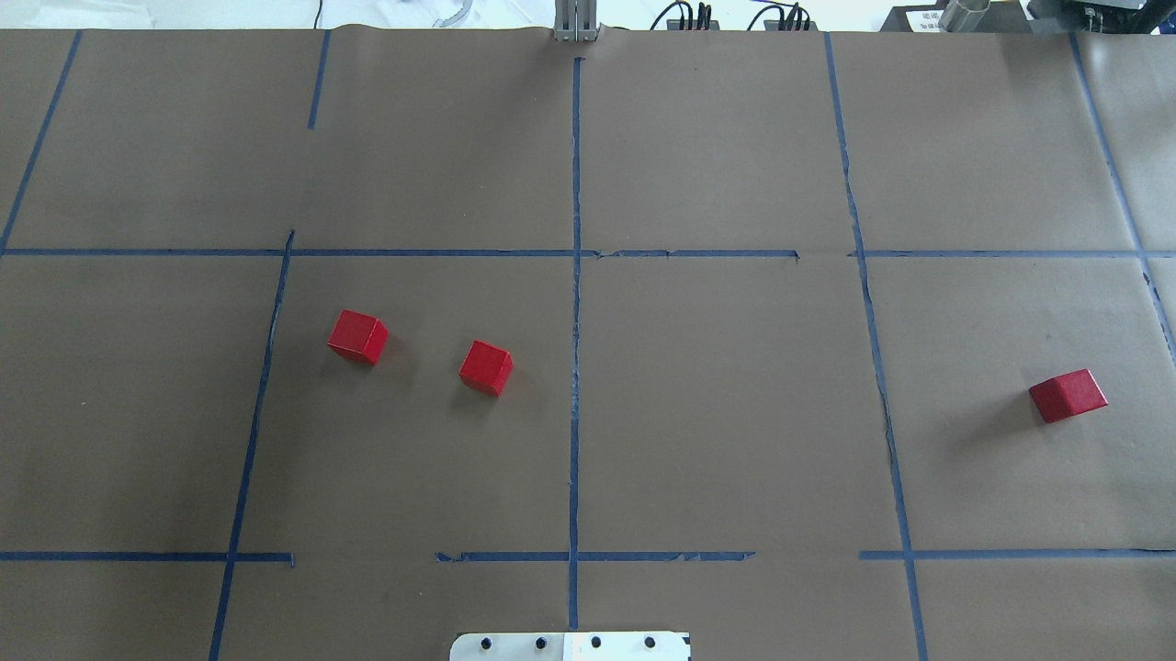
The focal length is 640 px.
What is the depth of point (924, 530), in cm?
77.1
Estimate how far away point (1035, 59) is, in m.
1.025
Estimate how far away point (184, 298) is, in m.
0.871
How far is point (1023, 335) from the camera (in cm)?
86.1
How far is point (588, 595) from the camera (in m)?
0.741
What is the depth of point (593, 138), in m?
0.970
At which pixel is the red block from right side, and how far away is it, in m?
(1064, 397), 0.783 m
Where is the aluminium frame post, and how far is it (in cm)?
(575, 20), 98.9 cm
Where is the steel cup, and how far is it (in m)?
(958, 16), 1.074 m
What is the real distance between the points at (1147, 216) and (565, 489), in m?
0.924
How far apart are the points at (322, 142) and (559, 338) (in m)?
0.477
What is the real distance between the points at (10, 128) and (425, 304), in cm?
70.7
